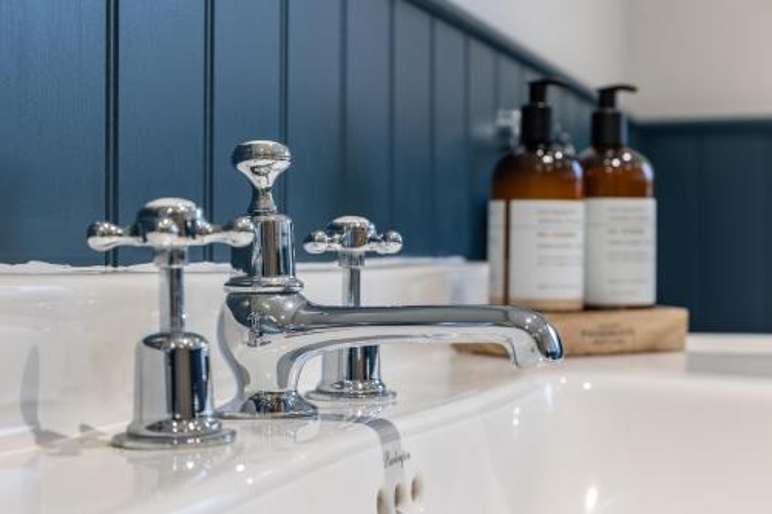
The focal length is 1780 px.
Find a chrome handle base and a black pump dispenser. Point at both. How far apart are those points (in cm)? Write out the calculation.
Chrome handle base: at (172, 346), depth ≈ 89.4 cm
Black pump dispenser: at (538, 114), depth ≈ 135.7 cm
Gap across the image ≈ 27.1 cm
Depth gap = 135.7 - 89.4 = 46.3 cm
Distance = √(gap across the image² + depth gap²) = √(27.1² + 46.3²) = 53.6 cm
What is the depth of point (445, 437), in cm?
102.4
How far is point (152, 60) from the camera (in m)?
1.023
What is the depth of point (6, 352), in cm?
89.9
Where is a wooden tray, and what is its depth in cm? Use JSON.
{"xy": [613, 331], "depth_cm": 135.6}
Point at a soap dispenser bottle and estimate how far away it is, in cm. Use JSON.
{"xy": [538, 215], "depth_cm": 133.7}
